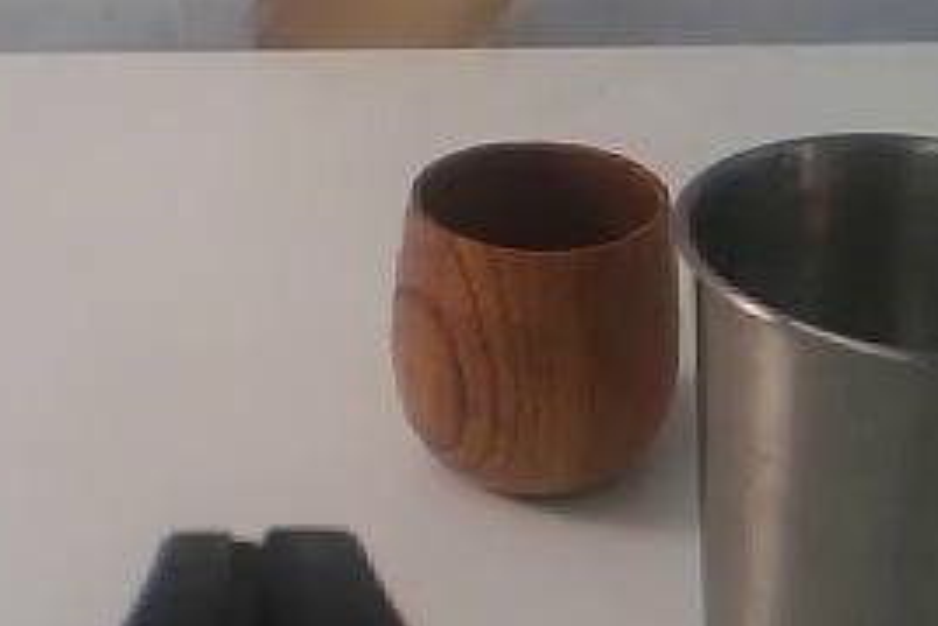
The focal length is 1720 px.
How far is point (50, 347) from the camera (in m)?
0.52
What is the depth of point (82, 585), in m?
0.42
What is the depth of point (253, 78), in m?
0.70
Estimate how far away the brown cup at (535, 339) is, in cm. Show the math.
Real size ≈ 9.0 cm
Endpoints: (535, 145), (535, 494)
Size in the image = 494 − 145 = 349 px
Distance from the camera = focal length × real size / size in the image = 1720 × 9.0 / 349 = 44.4 cm
